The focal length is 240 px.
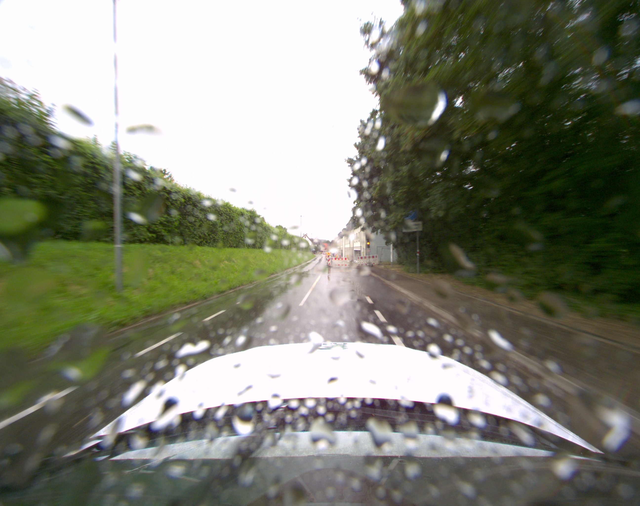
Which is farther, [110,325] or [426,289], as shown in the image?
[426,289]

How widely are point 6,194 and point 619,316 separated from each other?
1449 centimetres

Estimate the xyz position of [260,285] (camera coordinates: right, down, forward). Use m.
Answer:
(-3.99, 2.07, 14.87)

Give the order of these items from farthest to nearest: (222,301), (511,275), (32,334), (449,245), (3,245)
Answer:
(449,245) > (222,301) > (511,275) > (3,245) > (32,334)

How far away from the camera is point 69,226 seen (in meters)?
7.75

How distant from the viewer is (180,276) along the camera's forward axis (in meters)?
8.91

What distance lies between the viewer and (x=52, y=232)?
24.8ft

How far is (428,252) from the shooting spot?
47.3 feet

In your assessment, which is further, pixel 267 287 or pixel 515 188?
pixel 267 287

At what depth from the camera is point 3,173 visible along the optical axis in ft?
20.4

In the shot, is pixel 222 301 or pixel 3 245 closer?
pixel 3 245

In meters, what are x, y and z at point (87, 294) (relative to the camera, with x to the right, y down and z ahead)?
(-5.45, 0.97, 5.49)

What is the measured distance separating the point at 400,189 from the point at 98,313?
341 inches

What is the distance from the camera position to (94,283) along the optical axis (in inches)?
233

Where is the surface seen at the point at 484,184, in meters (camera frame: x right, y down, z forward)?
(4.49, -1.87, 6.74)

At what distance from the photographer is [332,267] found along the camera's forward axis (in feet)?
87.8

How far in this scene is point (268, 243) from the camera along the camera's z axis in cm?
3173

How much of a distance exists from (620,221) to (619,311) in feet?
5.59

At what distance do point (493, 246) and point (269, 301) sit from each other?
756cm

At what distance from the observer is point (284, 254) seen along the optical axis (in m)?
30.6

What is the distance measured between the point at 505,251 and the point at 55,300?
36.8ft

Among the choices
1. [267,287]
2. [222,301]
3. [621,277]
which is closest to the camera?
[621,277]

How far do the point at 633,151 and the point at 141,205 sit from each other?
16.4m
